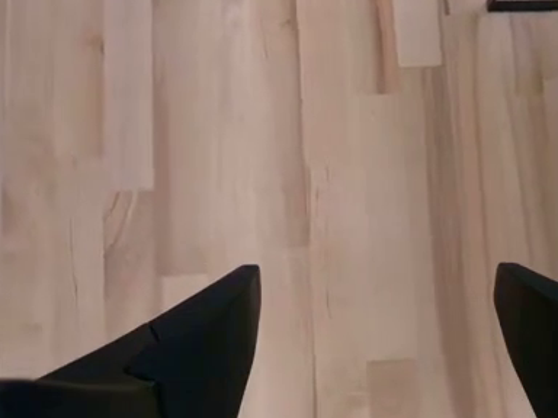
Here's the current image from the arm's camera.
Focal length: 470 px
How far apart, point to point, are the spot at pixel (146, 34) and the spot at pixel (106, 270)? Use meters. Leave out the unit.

0.224

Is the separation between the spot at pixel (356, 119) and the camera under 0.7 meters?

yes

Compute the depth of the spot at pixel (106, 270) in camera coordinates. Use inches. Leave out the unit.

17.6

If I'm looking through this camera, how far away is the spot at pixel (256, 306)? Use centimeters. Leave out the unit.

10.3

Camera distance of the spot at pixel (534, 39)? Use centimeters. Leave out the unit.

42.5

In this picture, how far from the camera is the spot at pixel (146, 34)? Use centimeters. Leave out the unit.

46.5

